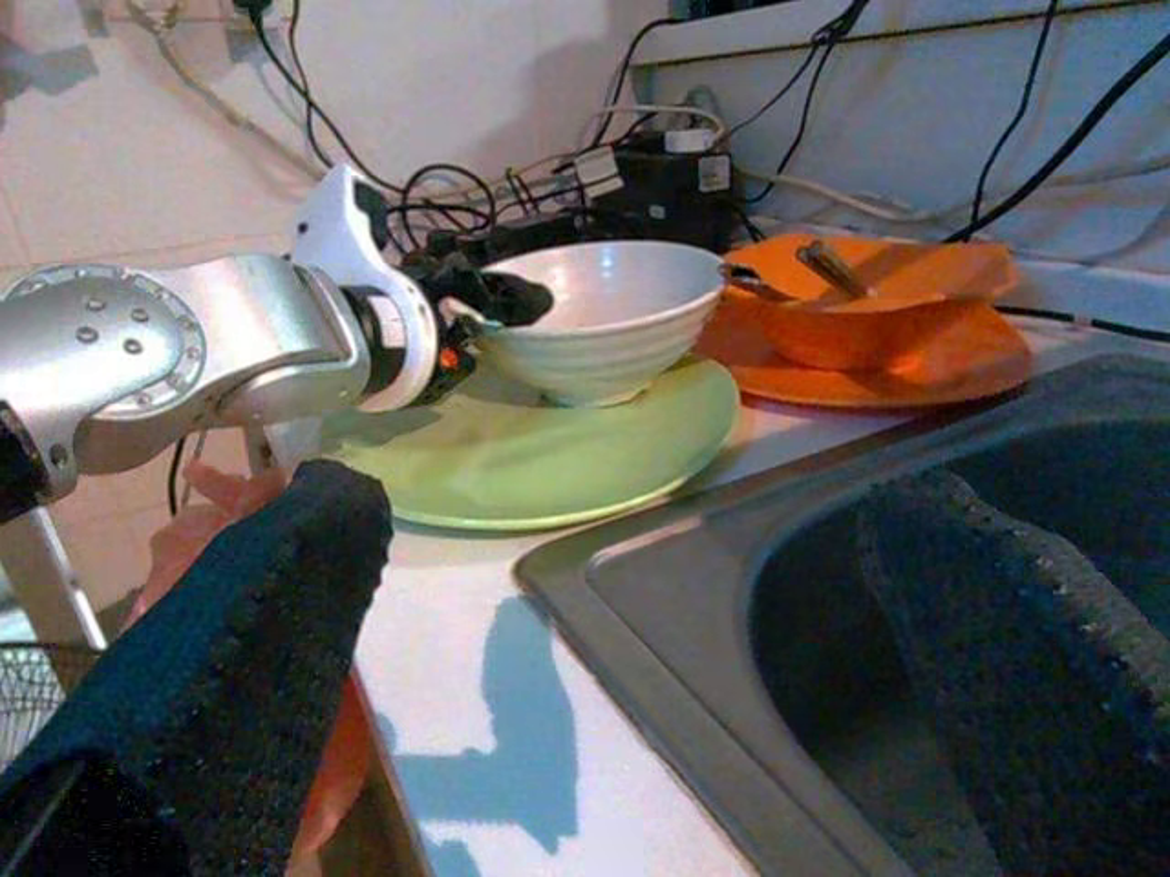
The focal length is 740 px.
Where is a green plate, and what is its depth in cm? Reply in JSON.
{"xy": [494, 457], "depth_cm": 37.1}
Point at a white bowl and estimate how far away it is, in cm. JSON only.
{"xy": [635, 302], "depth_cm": 45.7}
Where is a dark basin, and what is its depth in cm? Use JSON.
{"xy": [721, 611], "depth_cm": 26.2}
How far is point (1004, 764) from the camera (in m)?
0.074
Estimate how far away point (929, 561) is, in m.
0.086
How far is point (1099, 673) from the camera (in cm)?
6.3
